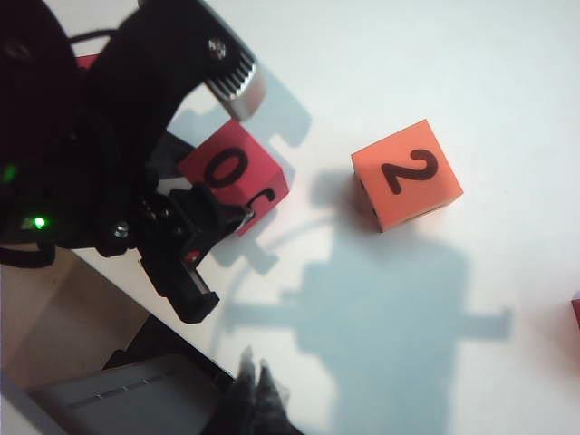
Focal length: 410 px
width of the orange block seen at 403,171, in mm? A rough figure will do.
50 millimeters
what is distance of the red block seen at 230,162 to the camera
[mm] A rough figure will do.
272 millimeters
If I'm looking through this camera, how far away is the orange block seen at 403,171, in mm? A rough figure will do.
252 millimeters
